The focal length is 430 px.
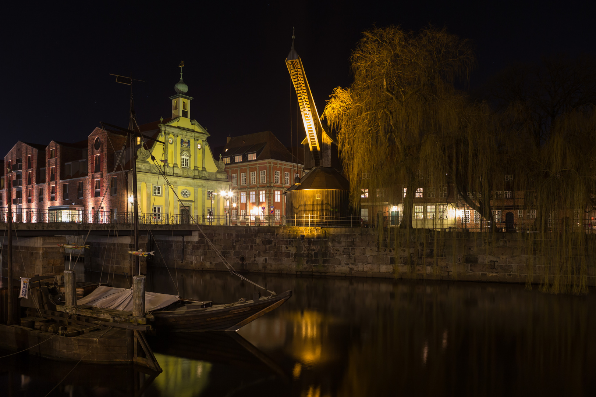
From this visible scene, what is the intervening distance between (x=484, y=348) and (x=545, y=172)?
1031 centimetres

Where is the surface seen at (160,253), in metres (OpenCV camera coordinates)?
(-10.45, 4.21, 32.53)

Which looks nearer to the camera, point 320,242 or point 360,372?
point 360,372

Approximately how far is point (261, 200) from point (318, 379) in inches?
1848

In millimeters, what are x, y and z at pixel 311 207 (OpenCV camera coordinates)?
(917, 659, 30031)

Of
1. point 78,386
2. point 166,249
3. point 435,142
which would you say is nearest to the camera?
point 78,386

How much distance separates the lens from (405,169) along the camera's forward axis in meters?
21.8

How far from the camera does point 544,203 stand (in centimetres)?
1878

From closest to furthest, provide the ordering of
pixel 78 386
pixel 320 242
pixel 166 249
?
pixel 78 386, pixel 320 242, pixel 166 249

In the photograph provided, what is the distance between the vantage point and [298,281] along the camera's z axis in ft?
80.9

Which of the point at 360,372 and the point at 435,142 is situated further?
the point at 435,142

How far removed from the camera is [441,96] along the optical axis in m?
21.4

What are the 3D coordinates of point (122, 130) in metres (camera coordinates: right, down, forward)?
(-6.65, -2.57, 16.19)

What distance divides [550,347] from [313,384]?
309 inches

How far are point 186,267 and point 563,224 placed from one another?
23668 millimetres

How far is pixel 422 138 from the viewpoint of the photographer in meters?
21.4

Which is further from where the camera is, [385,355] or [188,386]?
[385,355]

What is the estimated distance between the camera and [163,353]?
12523 mm

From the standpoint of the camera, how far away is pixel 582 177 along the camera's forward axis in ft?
59.4

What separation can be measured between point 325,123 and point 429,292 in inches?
723

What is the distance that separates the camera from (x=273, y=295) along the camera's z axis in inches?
518

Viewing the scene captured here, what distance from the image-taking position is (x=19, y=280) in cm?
1442

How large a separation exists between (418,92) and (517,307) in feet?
36.5
